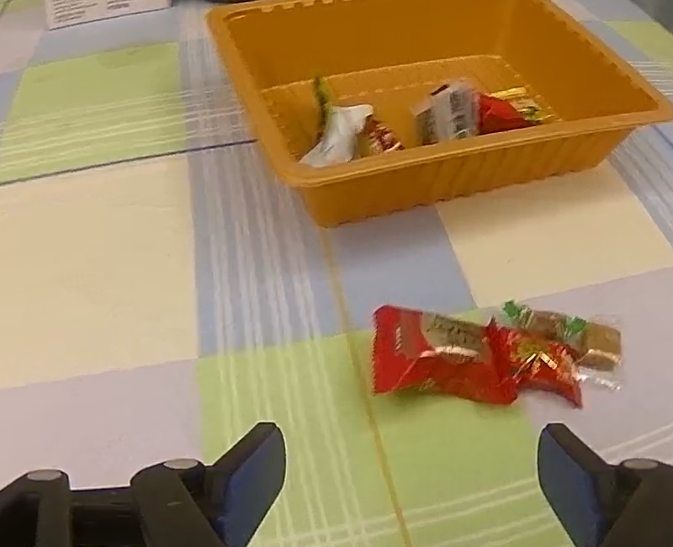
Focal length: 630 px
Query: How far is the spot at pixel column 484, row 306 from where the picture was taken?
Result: 32.9 centimetres
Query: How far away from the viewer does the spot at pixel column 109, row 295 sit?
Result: 33.1 centimetres
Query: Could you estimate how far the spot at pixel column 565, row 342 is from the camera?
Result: 29.2 centimetres
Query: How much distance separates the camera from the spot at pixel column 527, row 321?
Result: 29.8 centimetres
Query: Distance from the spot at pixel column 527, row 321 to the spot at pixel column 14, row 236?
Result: 30.9 centimetres
